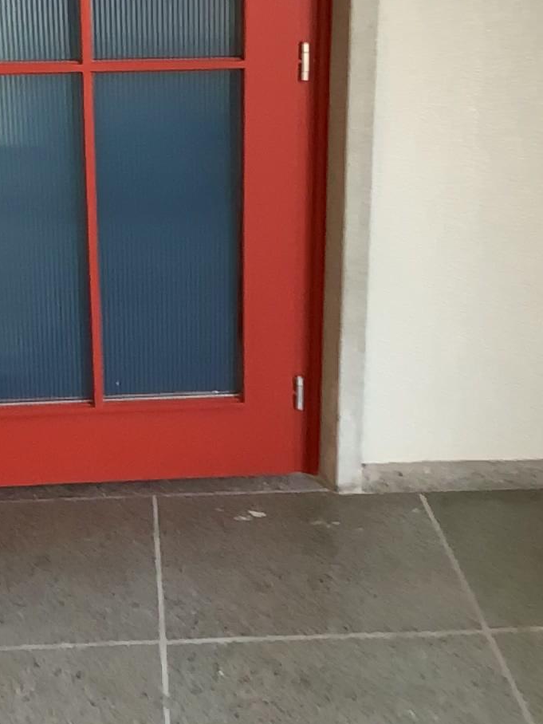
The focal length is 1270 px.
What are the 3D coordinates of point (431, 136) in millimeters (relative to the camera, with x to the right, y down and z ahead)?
(385, -541, 3058)

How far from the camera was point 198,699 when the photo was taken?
2.54 metres

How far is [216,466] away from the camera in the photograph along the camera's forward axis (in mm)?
3398

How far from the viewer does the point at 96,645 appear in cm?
270

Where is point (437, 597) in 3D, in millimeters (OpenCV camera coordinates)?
(363, 516, 2902)

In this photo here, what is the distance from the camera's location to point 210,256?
3.18 metres

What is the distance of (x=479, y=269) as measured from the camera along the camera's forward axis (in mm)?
3201

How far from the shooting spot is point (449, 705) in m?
2.55

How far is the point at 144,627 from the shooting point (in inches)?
109

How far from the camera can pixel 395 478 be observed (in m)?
3.38

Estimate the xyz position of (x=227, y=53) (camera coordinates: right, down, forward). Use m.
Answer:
(-0.10, -0.74, 3.01)

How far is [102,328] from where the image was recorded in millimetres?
3224
